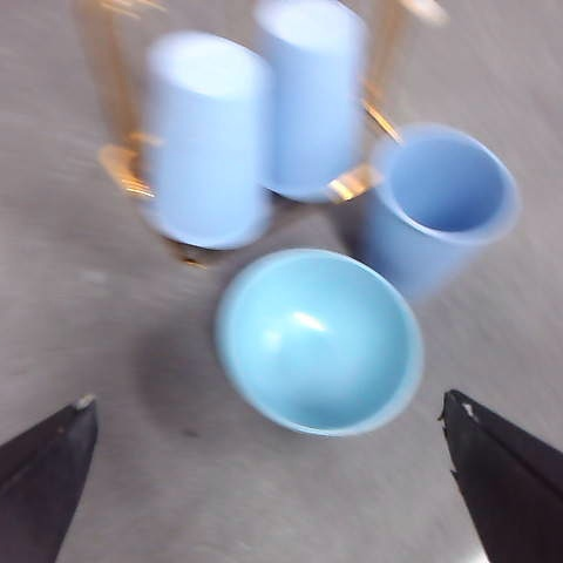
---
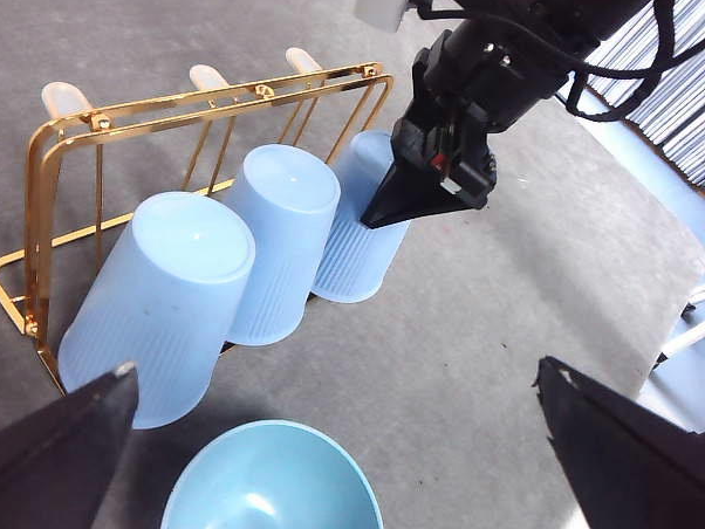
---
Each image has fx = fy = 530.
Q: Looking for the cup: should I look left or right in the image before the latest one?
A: Right.
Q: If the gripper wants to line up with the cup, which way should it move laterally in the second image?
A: Left.
